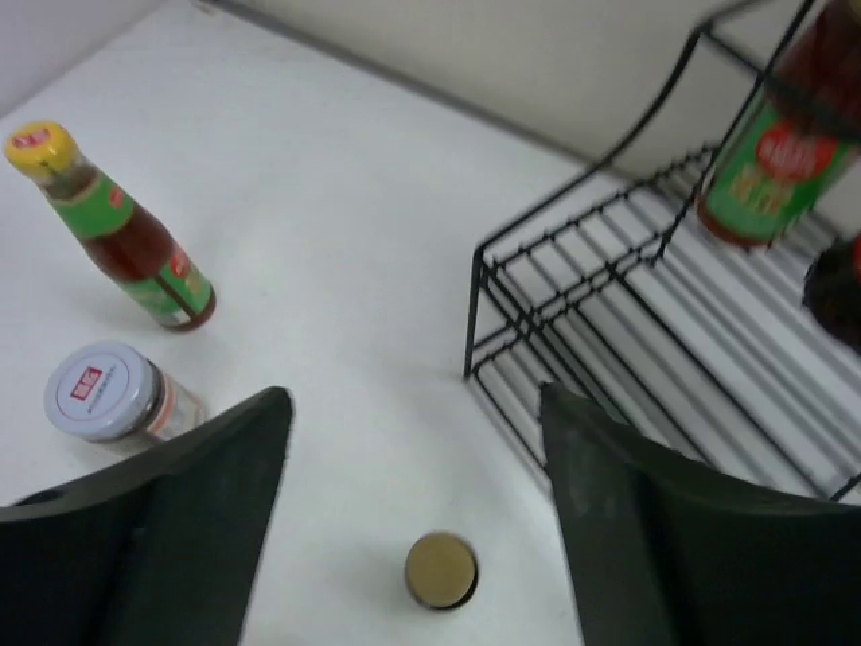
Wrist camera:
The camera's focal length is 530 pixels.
How far is the white-lidded jar @ (109,393) from the end of the gripper fingers?
25.6 cm

What is the lateral distance, with direction, from the gripper tips to the yellow-capped bottle @ (129,245)?
Left by 19.4 cm

Along the line the hand is pointing, how far ahead of the fingertips does the yellow-capped bottle @ (129,245) lie?
18.5 cm

